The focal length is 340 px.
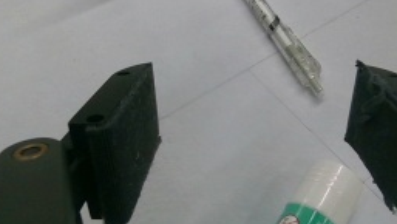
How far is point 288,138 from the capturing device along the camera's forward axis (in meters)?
0.177

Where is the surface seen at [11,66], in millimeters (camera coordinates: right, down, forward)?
(-111, -27, 212)

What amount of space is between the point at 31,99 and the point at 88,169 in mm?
134

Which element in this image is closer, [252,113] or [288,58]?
[252,113]

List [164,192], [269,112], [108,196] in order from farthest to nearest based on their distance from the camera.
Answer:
[269,112], [164,192], [108,196]

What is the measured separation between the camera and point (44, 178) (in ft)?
0.231

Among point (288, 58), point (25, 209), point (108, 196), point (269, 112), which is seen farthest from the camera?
point (288, 58)

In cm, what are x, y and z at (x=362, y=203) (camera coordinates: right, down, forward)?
(8.0, 4.4, 15.5)

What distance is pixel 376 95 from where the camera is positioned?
0.302ft

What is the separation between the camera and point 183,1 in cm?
24.3

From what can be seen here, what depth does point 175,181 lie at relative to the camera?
0.166 m

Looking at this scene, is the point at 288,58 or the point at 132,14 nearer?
the point at 288,58

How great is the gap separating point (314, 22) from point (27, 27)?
19.1 cm

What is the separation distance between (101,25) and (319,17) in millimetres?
148

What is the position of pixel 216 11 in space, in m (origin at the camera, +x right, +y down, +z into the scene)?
(0.013, -0.070, 0.235)

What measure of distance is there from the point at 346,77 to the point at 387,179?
123mm

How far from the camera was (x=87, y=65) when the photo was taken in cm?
21.1

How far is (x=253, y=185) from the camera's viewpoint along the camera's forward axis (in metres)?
0.163

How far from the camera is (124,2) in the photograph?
0.799 feet

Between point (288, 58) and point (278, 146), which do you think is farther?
point (288, 58)

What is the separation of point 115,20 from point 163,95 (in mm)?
72

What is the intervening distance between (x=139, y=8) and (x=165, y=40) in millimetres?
38

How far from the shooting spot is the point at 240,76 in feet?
0.662
